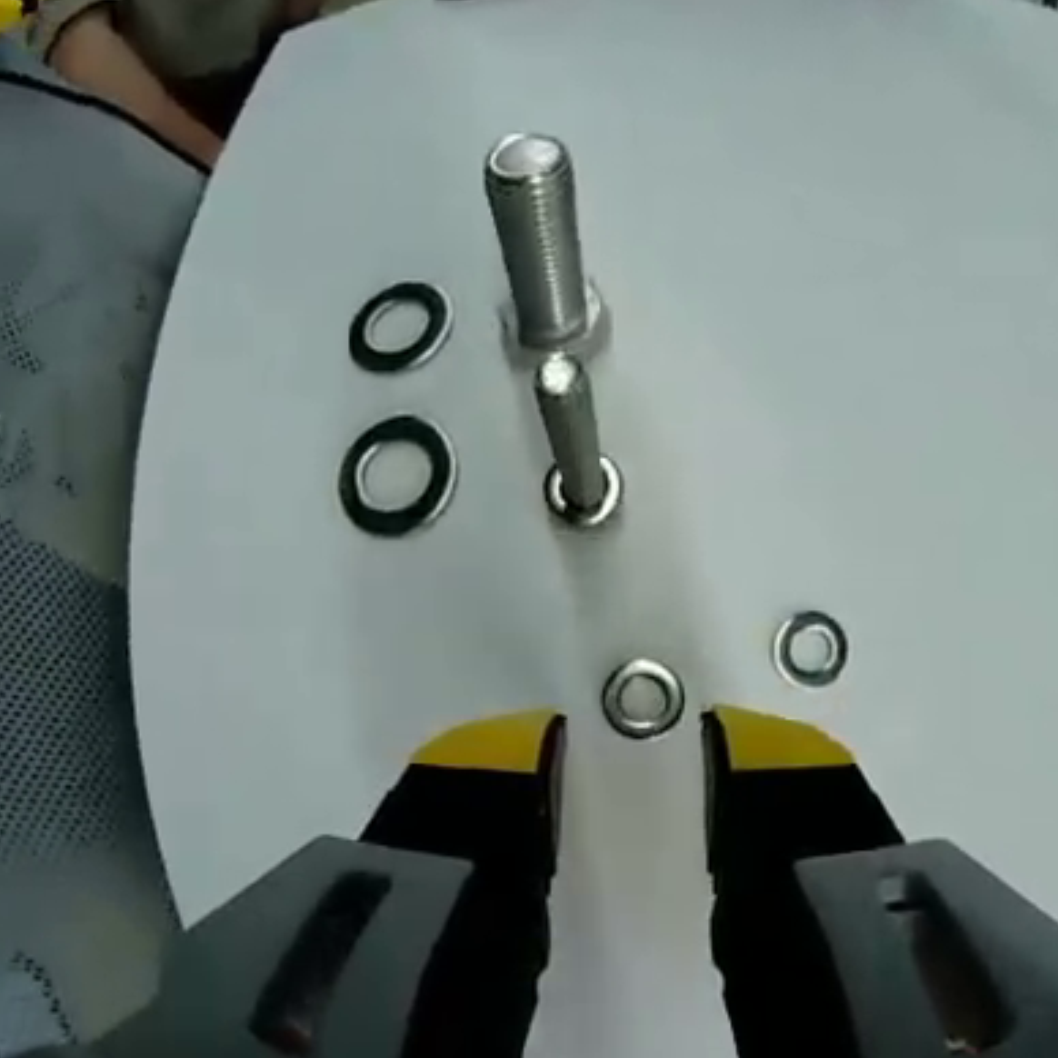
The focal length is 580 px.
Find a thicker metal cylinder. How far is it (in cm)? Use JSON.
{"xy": [527, 173], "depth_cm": 10.7}
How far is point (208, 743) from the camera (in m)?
0.12
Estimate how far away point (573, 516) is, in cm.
14.2
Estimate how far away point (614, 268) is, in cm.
18.0
